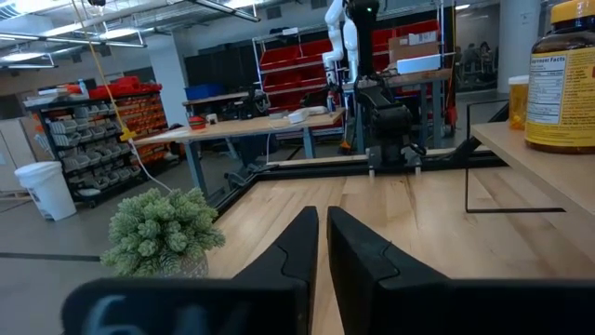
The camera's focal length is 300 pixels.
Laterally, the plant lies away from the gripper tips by 17.4 cm to the left.
